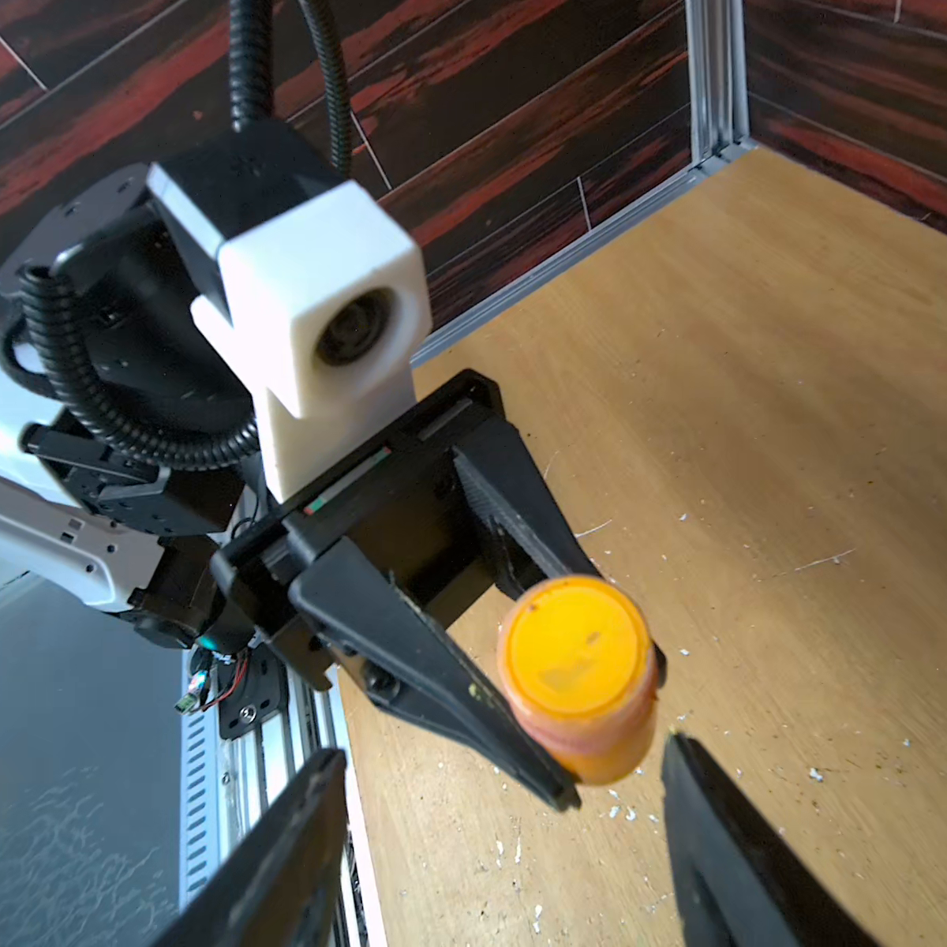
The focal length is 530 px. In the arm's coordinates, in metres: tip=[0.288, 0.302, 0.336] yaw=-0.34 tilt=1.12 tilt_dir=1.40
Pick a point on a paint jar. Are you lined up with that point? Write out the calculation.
Paint jar: at (585, 737)
Spot straight below the gripper: (549, 798)
Offset right in the picture ≈ 0.014 m
Offset up in the picture ≈ 0.008 m
Picture right, in the arm's axes = (cos(yaw), sin(yaw)) = (cos(-0.34), sin(-0.34)) = (0.943, -0.333)
Picture up, in the arm's axes = (-sin(yaw), cos(yaw)) = (0.333, 0.943)
Move = offset right × picture right + offset up × picture up = 0.014 × (0.943, -0.333) + 0.008 × (0.333, 0.943) = (0.016, 0.003) m
Target = tip + move = (0.288, 0.302) + (0.016, 0.003) = (0.304, 0.305) m
Length of the move = √(0.016² + 0.003²) = 0.016 m
Lined up (within 0.02 m)? 0.016 < 0.02, so yes
